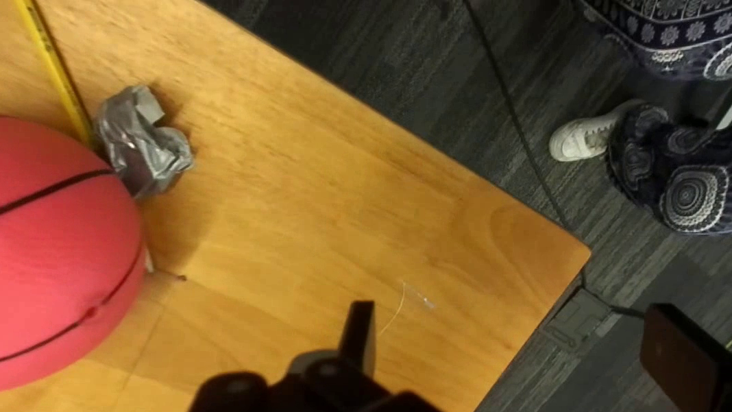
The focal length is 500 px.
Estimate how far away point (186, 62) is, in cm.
26.0
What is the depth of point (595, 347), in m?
1.528
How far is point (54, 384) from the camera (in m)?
0.313
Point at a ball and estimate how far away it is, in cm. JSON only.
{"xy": [51, 257], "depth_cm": 18.8}
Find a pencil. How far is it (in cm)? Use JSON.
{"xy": [52, 63], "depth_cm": 24.3}
